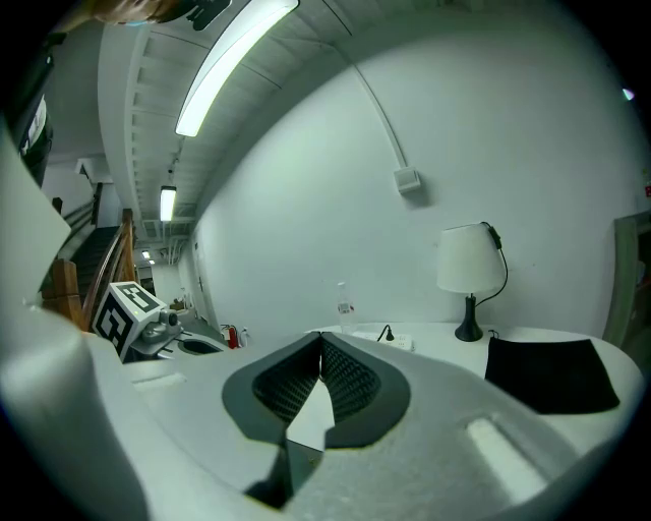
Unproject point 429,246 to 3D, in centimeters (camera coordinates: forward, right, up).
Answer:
(51.3, 39.4, 4.2)

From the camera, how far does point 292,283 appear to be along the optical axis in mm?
959

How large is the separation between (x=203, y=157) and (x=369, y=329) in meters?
2.425

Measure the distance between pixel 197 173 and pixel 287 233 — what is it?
1985mm

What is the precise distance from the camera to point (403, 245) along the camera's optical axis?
0.570 m

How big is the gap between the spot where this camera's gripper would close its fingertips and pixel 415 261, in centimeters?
57.2

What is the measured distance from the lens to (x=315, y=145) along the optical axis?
740 millimetres

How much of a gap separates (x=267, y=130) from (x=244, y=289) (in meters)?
1.405

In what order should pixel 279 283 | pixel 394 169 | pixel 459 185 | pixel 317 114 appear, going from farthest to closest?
pixel 279 283 → pixel 317 114 → pixel 394 169 → pixel 459 185

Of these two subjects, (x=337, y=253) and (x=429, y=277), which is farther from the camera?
(x=337, y=253)

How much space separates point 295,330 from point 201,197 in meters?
2.642

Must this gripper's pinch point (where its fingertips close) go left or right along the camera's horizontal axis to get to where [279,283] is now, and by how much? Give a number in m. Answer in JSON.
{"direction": "left", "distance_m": 0.308}

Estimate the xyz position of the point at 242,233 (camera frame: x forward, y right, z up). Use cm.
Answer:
(127.7, -73.5, 22.0)

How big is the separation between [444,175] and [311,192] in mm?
618

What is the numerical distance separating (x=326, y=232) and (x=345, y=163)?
35.1 cm

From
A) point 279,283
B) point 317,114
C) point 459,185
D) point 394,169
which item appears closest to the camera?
point 459,185

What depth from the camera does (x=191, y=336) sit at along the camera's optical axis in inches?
6.60

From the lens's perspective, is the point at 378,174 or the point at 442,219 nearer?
the point at 442,219

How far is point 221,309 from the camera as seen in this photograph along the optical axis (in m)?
1.979

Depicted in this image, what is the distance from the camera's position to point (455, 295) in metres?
0.468

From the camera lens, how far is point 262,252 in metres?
1.114

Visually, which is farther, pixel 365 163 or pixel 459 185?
pixel 365 163

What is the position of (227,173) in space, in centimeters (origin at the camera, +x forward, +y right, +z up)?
(141.5, -107.6, 93.6)

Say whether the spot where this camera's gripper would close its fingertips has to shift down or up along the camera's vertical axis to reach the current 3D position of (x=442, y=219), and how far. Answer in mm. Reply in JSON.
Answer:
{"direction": "up", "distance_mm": 195}

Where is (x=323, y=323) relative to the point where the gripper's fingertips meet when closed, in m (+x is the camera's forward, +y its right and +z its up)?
(0.742, 0.003, -0.322)

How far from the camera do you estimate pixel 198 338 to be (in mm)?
171

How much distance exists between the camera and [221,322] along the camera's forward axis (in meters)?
2.097
